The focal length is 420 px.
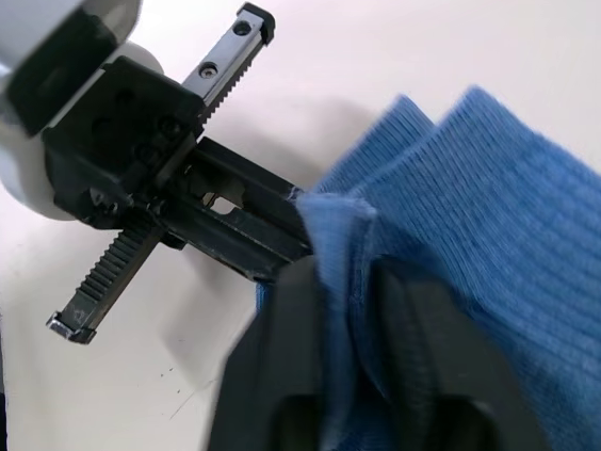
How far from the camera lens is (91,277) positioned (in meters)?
0.128

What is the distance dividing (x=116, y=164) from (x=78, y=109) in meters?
0.019

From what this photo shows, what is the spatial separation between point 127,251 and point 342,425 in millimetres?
84

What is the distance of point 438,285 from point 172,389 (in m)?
0.129

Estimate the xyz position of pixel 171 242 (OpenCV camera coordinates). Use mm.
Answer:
(-44, 6, 144)

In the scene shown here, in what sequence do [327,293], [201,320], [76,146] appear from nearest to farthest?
[327,293]
[76,146]
[201,320]

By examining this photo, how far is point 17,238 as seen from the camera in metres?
0.272

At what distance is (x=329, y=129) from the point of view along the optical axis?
0.183 m

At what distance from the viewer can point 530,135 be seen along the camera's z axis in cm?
9.4

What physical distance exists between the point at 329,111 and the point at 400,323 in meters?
0.138

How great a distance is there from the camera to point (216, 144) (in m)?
0.130

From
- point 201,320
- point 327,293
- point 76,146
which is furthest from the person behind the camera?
point 201,320

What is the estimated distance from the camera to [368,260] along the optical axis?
8.3 centimetres

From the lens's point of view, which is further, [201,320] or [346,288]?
[201,320]

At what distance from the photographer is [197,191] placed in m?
0.135

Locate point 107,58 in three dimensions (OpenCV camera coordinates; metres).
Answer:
(-0.054, -0.047, 0.117)

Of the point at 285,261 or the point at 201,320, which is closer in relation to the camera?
the point at 285,261

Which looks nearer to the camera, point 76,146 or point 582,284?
point 582,284

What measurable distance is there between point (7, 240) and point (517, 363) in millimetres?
306

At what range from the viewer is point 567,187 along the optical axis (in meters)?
0.086

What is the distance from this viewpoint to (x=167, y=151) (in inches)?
4.61

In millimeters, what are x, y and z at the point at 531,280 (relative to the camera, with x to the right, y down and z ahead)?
(48, 12, 85)
